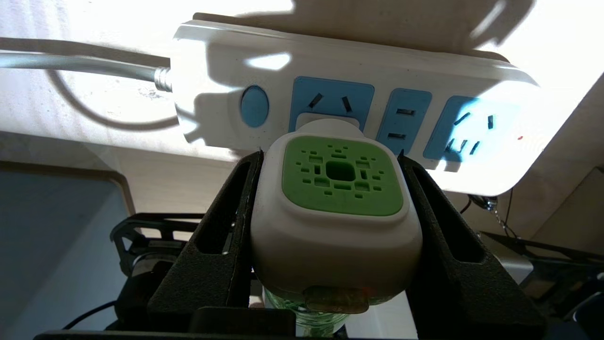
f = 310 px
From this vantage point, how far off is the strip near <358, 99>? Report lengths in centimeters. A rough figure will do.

14 cm.

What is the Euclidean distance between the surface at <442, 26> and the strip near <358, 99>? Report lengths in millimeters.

I get 55 mm.

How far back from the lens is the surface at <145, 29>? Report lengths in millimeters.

About 146 mm.

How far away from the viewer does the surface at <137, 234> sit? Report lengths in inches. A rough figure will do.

Around 15 in.

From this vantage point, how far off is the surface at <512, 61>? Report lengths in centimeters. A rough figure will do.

Roughly 15 cm.

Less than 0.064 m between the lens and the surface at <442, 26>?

no

